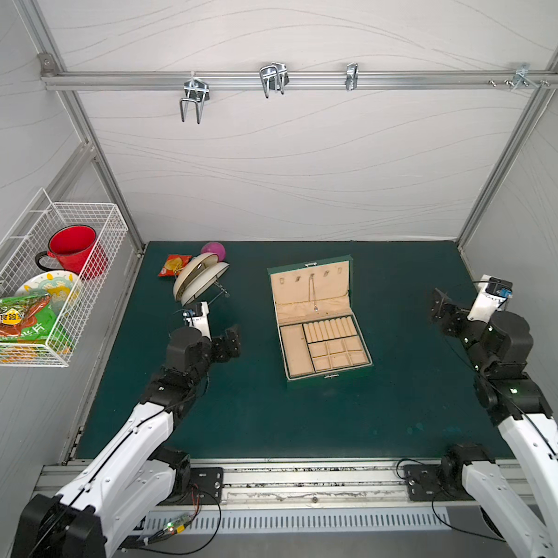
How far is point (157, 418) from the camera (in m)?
0.554
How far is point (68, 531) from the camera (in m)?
0.434
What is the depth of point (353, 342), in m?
0.936
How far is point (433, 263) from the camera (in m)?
1.205
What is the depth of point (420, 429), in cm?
83.2
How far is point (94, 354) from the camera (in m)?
0.990
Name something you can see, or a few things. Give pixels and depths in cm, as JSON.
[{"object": "silver jewelry chain", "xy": [316, 310], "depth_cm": 96.5}, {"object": "cream plate front", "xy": [215, 273], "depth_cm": 91.4}, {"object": "red mug", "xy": [76, 249], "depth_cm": 66.6}, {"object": "pink ball", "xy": [215, 248], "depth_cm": 114.5}, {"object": "white wire basket", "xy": [75, 246], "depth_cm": 67.3}, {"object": "red snack packet", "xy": [174, 264], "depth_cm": 114.8}]
